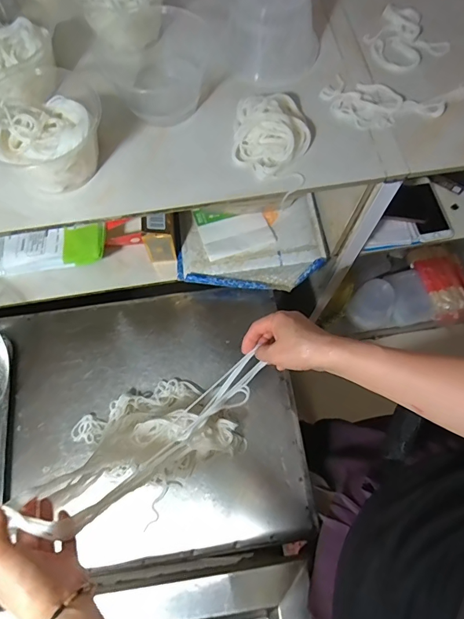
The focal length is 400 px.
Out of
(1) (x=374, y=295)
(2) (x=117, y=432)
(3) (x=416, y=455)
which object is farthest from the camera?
(1) (x=374, y=295)

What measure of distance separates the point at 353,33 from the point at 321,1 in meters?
0.07

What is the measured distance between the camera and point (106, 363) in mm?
669

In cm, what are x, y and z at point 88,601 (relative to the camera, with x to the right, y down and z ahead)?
(-11.9, 24.3, 33.9)

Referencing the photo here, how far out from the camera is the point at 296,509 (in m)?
0.60

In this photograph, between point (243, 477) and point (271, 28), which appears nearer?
point (271, 28)

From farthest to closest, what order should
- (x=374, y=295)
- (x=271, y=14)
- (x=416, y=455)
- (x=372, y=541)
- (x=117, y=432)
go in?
(x=374, y=295), (x=117, y=432), (x=271, y=14), (x=416, y=455), (x=372, y=541)

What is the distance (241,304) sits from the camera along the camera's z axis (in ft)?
2.32

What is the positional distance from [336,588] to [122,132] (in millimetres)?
580

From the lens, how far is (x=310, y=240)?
2.330 ft

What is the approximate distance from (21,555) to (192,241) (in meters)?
0.50

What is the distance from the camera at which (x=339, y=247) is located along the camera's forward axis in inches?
26.71

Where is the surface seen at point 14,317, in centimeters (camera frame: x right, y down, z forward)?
(-37.6, 1.3, 69.4)

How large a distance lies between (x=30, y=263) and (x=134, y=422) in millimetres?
321

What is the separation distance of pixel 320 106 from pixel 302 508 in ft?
1.86

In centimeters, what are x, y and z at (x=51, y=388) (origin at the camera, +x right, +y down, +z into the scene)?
(-29.5, 12.8, 65.8)

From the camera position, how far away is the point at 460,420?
37.1cm

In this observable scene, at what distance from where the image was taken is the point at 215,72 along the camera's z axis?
21.04 inches

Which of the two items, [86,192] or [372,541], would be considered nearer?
[372,541]

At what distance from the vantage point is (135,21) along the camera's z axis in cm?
53.1

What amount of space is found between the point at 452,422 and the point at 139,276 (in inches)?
20.51

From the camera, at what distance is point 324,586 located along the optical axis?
421mm

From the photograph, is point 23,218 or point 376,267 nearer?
point 23,218
